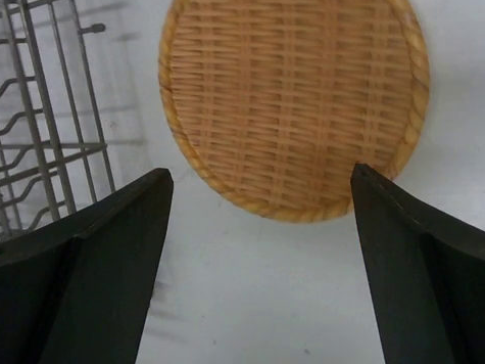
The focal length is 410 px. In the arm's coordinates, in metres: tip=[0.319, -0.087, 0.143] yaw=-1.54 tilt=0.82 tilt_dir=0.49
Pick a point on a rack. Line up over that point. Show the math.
Rack: pixel (27, 163)
Where the gripper would land: (341, 128)
Error right in the picture ≈ -0.310 m
Error up in the picture ≈ -0.052 m
Picture right, in the arm's axes = (cos(yaw), sin(yaw)) = (cos(-1.54), sin(-1.54)) = (0.031, -1.000)
Picture up, in the arm's axes = (-sin(yaw), cos(yaw)) = (1.000, 0.031)
Move = error right * picture right + error up * picture up = -0.310 * (0.031, -1.000) + (-0.052) * (1.000, 0.031) = (-0.062, 0.308) m
Target = tip + move = (0.319, -0.087) + (-0.062, 0.308) = (0.257, 0.221) m
Distance to move = sqrt((-0.062)^2 + 0.308^2) = 0.314 m
Lined up before moving (within 0.02 m)? 0.314 >= 0.02, so no
